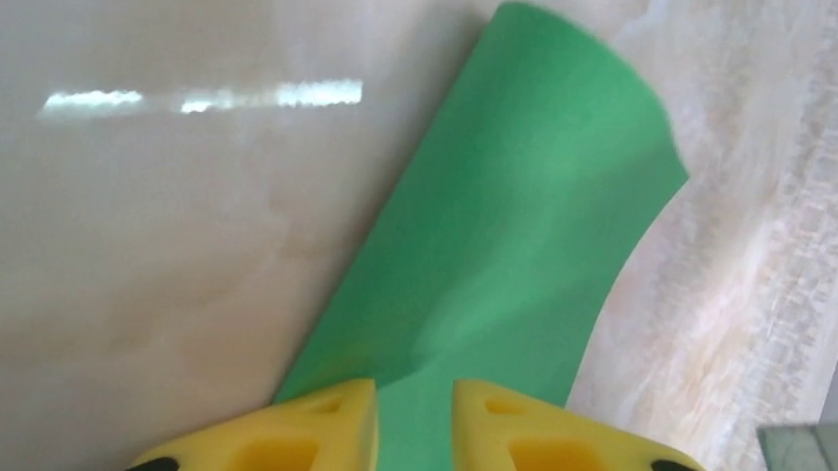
How far is the thin bright green paper sheet at (545, 166) from the end of the gripper fingers (meters)?
0.051 meters
